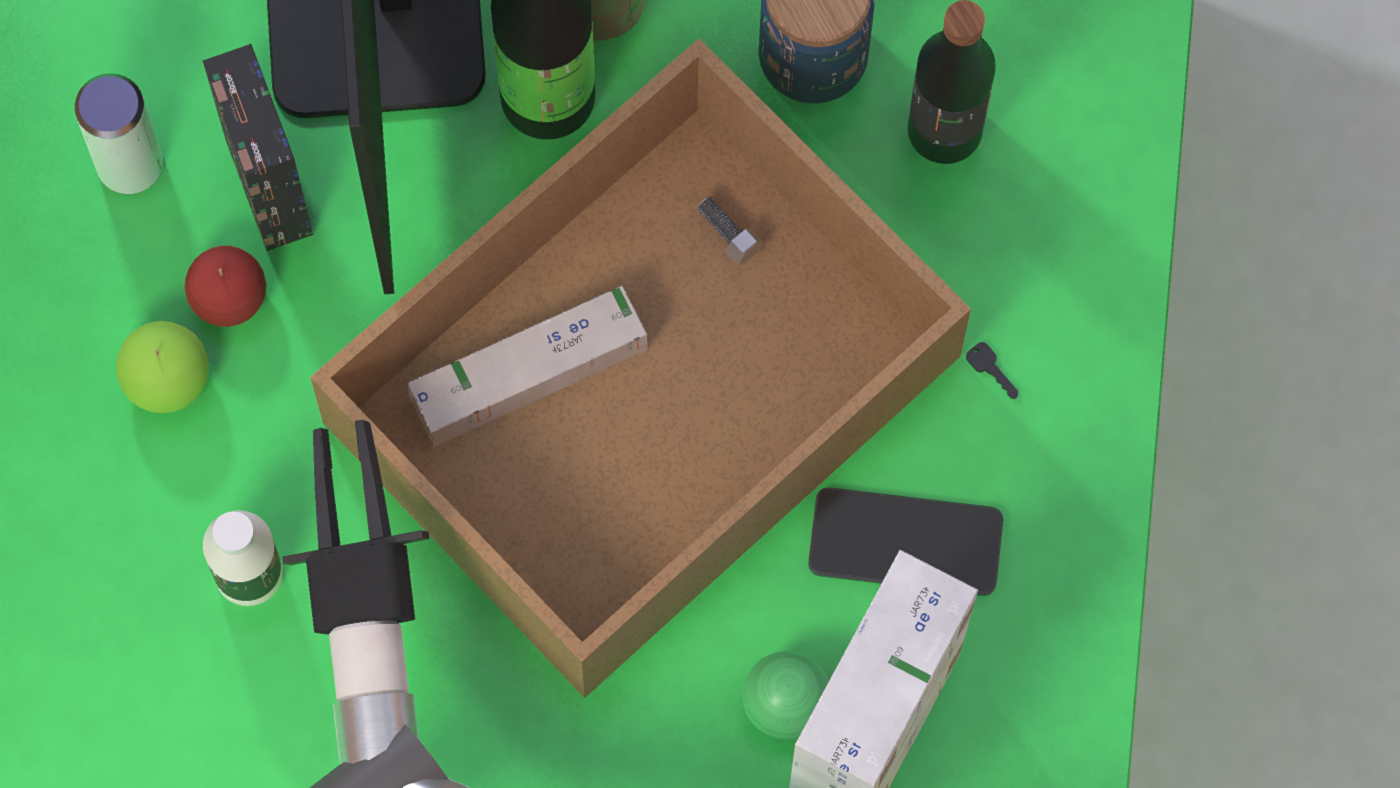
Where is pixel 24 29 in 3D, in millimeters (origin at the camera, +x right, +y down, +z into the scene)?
(-540, -292, 3339)

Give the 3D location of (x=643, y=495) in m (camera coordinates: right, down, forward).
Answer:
(-0.044, 0.078, 3.227)

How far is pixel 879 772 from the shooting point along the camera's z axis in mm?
2958

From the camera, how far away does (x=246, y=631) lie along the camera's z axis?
319.6 centimetres

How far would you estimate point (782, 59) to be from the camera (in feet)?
10.674

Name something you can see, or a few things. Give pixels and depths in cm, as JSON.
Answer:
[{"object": "box", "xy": [885, 680], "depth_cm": 297.8}, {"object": "can", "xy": [119, 133], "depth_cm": 317.4}]

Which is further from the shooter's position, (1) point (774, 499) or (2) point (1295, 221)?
(2) point (1295, 221)

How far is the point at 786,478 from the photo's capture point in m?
3.117

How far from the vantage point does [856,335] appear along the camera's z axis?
3266mm

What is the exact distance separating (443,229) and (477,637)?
0.332 meters

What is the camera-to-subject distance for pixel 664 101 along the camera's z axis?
127.26 inches

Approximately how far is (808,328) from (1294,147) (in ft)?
2.985

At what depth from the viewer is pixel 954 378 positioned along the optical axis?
10.693ft

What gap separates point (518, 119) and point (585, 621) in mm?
406

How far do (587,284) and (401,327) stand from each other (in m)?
0.179

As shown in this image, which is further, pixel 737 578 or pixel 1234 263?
pixel 1234 263

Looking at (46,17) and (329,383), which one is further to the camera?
(46,17)

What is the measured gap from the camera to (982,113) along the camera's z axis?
3235mm
